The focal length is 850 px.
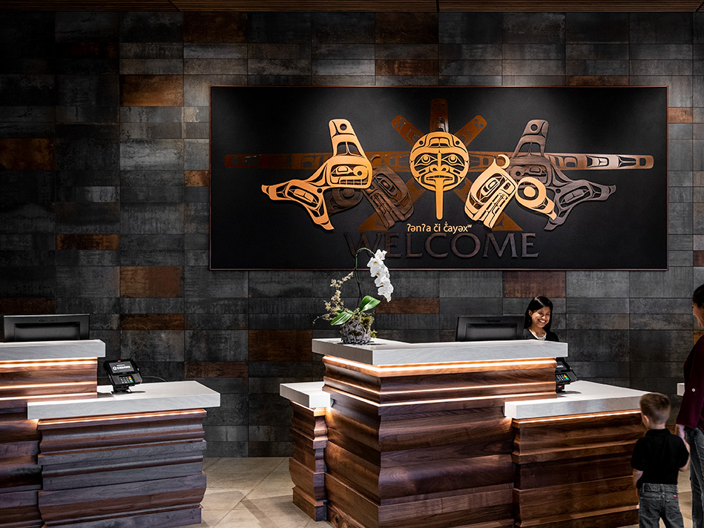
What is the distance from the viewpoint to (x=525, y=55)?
7.70m

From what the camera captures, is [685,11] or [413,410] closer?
[413,410]

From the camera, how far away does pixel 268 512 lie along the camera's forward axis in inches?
248

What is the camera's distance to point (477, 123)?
7750 millimetres

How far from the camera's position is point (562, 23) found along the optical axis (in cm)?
763

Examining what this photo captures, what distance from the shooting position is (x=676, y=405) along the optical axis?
7556 mm

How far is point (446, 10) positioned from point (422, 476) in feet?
14.6

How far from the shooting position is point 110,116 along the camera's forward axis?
811 cm

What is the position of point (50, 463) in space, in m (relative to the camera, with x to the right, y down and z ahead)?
(-1.90, 1.26, 5.78)

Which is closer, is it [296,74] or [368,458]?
[368,458]

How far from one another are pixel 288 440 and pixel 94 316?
212cm

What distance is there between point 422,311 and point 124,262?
9.12 ft

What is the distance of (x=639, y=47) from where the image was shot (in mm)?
7592

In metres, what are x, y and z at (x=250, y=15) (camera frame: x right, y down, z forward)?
(-0.94, -2.33, 7.96)

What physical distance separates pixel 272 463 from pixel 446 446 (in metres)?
3.05

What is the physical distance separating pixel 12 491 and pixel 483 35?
528 cm

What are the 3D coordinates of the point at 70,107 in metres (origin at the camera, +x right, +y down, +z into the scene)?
(-2.59, -1.47, 8.13)

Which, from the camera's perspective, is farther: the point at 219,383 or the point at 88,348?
the point at 219,383

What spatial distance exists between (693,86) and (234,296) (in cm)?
472

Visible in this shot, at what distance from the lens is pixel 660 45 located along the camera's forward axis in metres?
7.58

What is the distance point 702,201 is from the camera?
7.58 meters
